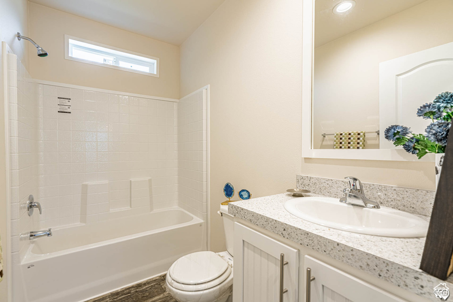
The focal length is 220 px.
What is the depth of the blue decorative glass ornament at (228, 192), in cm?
198.0
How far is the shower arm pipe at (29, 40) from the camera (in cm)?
171.5
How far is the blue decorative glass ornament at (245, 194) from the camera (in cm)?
173.9
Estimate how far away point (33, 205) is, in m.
1.827
